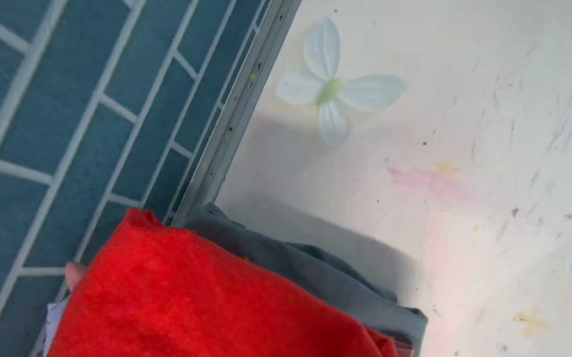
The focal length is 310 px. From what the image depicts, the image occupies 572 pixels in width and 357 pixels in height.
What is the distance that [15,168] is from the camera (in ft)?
0.737

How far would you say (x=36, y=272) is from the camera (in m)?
0.255

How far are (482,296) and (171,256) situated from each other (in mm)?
228

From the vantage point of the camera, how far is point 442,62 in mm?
273

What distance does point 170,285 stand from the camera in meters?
0.153

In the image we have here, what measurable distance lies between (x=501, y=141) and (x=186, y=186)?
30.7 centimetres

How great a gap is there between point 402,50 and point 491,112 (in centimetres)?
9.6

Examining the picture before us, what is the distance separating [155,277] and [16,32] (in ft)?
0.490

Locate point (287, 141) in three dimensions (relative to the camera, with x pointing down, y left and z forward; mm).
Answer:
(-30, -4, 299)

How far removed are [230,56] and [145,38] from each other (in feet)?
0.327

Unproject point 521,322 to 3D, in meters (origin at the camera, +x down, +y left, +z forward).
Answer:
(0.106, -0.187, 0.206)

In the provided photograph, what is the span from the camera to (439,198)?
0.810 feet

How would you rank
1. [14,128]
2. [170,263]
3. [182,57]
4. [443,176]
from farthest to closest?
[182,57], [443,176], [14,128], [170,263]

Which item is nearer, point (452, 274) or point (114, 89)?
point (452, 274)

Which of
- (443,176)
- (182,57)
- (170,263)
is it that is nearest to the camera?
(170,263)

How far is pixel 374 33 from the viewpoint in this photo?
0.979ft

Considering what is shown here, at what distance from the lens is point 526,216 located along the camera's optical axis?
223 mm

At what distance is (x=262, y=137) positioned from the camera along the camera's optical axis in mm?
308

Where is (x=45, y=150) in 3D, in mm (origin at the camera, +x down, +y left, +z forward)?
(-14, 152, 236)

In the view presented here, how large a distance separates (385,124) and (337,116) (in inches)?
1.78

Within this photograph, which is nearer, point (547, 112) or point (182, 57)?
point (547, 112)

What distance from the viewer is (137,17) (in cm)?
26.2

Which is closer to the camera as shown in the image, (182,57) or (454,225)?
(454,225)
